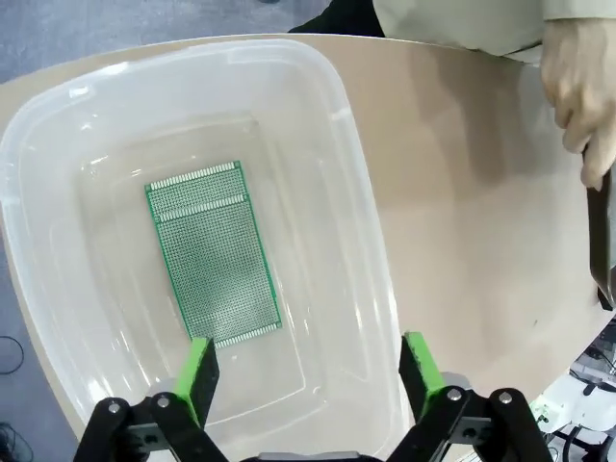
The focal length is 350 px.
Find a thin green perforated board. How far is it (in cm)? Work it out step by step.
Position in the image: (202, 212)
Opposite edges: (167, 270), (261, 244)
Size in the image = √((261 - 167)² + (270 - 244)²) = 98 px
Actual size ≈ 8.0 cm
Depth = focal length · actual size / size in the image = 350 · 8.0 / 98 = 28.6 cm
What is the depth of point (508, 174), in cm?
40.3
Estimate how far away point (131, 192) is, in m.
0.24
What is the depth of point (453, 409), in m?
0.09
